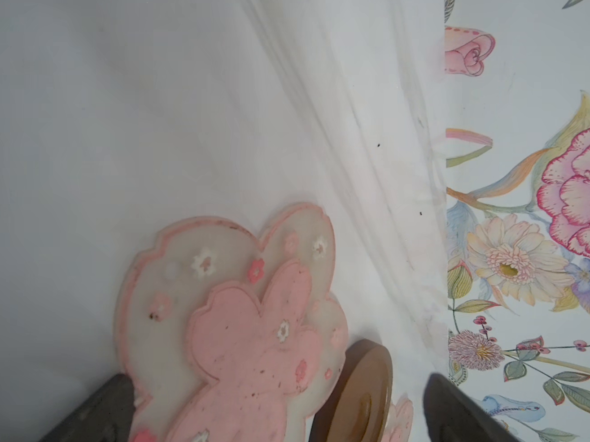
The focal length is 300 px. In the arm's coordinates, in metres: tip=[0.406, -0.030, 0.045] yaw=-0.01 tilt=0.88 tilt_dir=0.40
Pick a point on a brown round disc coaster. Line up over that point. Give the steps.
Brown round disc coaster: at (352, 421)
Going straight down, the gripper lands at: (204, 351)
Gap right in the image ≈ 0.115 m
Gap up in the image ≈ -0.097 m
Image right, in the arm's axes = (cos(yaw), sin(yaw)) = (cos(-0.01), sin(-0.01)) = (1.000, -0.010)
Image up, in the arm's axes = (-sin(yaw), cos(yaw)) = (0.010, 1.000)
Move = gap right × image right + gap up × image up = 0.115 × (1.000, -0.010) + (-0.097) × (0.010, 1.000) = (0.114, -0.098) m
New position = tip + move = (0.406, -0.030) + (0.114, -0.098) = (0.520, -0.128) m
Distance to move = √(0.114² + (-0.098)²) = 0.150 m
Lined up before moving (within 0.02 m)? 0.150 ≥ 0.02, so no
